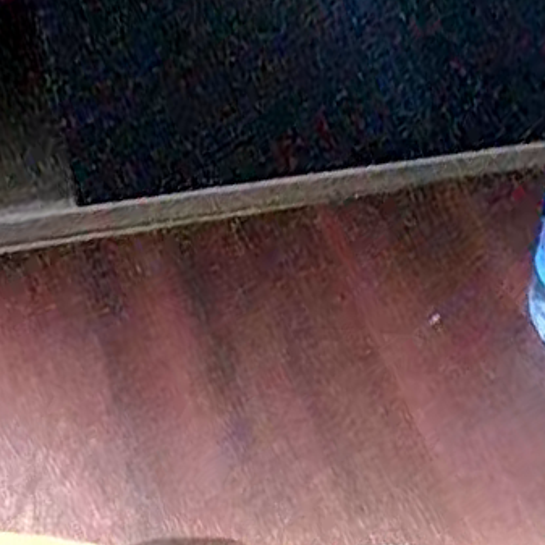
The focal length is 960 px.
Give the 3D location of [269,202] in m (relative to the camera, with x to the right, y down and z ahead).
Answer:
(-0.002, -0.041, 0.579)

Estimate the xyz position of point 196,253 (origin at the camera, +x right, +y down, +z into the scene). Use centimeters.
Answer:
(-4.5, -1.1, 58.1)

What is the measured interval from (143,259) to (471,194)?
0.212 m

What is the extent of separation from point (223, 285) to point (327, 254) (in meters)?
0.068

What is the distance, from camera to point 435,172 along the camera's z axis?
0.602 metres

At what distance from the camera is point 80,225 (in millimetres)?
553

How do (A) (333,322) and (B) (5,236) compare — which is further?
(A) (333,322)

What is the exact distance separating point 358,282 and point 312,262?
0.126 feet

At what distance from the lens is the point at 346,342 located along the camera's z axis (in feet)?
2.138

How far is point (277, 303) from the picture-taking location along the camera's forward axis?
0.620m

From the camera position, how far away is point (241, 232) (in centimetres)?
58.2

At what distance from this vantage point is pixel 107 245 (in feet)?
1.831

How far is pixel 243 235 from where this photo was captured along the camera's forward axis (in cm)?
58.4

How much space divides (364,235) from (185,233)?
0.379ft

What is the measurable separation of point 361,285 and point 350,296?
1.1 centimetres

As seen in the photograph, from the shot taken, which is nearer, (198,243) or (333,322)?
(198,243)

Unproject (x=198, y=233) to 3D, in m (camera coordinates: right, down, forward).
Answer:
(-0.044, -0.023, 0.574)

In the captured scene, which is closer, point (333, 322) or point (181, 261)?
point (181, 261)

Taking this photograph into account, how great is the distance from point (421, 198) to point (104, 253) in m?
0.198

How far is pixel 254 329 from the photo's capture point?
62.6 centimetres

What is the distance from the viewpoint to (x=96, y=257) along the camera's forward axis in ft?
1.862
